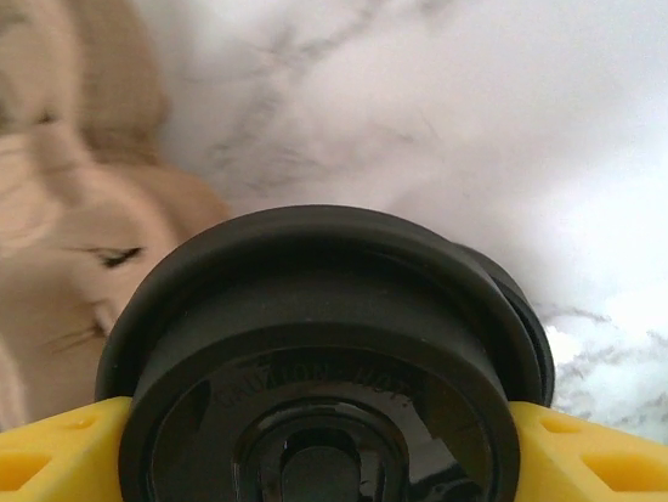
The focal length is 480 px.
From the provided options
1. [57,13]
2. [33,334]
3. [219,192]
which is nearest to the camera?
[57,13]

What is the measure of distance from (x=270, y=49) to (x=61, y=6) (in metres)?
0.09

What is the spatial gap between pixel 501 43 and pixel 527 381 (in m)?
0.15

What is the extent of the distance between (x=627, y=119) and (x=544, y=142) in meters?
0.03

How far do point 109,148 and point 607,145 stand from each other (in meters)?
0.18

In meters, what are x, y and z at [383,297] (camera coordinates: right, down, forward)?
(0.007, 0.007, 0.074)

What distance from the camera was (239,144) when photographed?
0.22m

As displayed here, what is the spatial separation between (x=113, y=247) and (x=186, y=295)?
12.6cm

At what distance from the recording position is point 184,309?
0.08m

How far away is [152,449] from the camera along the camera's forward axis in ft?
0.25

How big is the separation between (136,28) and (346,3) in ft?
0.28

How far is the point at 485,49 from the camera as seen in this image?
18.9 centimetres

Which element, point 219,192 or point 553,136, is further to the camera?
point 219,192

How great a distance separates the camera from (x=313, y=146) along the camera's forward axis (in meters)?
0.21

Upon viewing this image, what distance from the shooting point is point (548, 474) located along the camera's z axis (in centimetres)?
7.2

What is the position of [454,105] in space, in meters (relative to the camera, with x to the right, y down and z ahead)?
(0.049, -0.059, 0.195)

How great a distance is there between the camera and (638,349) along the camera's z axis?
193 millimetres

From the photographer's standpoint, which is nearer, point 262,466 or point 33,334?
point 262,466

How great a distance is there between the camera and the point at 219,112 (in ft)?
0.73

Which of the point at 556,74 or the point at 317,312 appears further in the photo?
the point at 556,74

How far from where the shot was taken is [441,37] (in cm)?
19.2

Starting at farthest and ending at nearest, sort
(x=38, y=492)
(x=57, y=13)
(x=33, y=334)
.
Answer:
(x=33, y=334)
(x=57, y=13)
(x=38, y=492)

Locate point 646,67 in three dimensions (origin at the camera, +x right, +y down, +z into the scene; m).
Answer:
(0.114, -0.067, 0.176)
